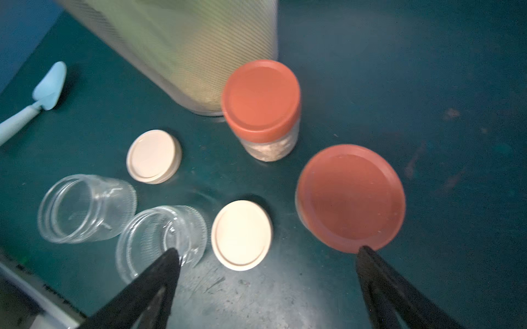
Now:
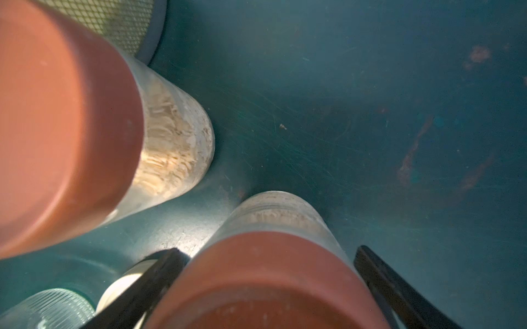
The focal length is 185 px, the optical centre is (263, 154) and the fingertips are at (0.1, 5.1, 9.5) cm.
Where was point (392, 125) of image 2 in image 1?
[401, 143]
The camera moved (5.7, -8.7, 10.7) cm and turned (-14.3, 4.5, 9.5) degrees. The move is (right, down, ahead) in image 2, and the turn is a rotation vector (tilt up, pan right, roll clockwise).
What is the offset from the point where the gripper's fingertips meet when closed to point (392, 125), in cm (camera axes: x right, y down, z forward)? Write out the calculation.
Same point in image 1: (401, 143)
Lens distortion: small
With the camera's turn undone = (401, 143) rotated by (14.3, -4.5, -9.5) degrees = (380, 75)
Disparity in y = 75 − 125 = -50 px
Pixels from centre = 75 − 154 = -79 px
Depth = (focal length × move down − pixels from centre × move ahead) / disparity = (185 × (-8.7) − (-79) × 10.7) / (-50) = (-1609.5 − (-845.3)) / (-50) = -764.2 / (-50) = 15.3 cm
Right of the camera ≈ 10.6 cm
Down from the camera ≈ -2.2 cm
Offset = (right, down, depth) − fingertips = (10.6, -2.2, 15.3) − (0.1, 5.1, 9.5) = (10.5, -7.3, 5.8) cm
Between the fingers? no
